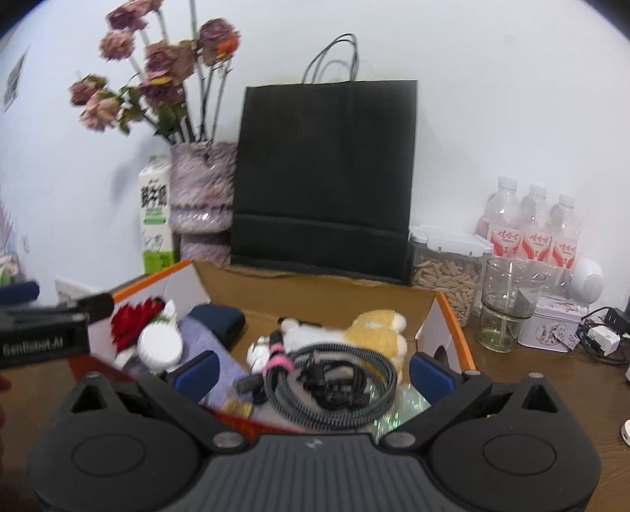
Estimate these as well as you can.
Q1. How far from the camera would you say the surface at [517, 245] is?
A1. Around 36.3cm

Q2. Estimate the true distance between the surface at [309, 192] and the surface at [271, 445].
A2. Around 36.0cm

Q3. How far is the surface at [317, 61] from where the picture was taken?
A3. Around 39.7cm

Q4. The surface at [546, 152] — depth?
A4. Around 34.0cm

